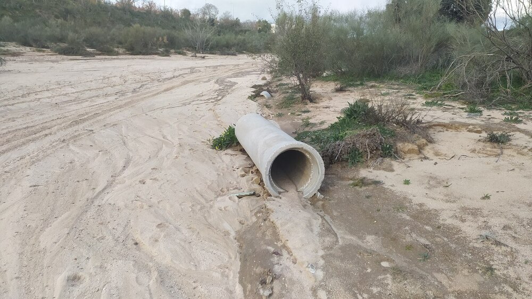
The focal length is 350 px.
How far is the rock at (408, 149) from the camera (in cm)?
582.0
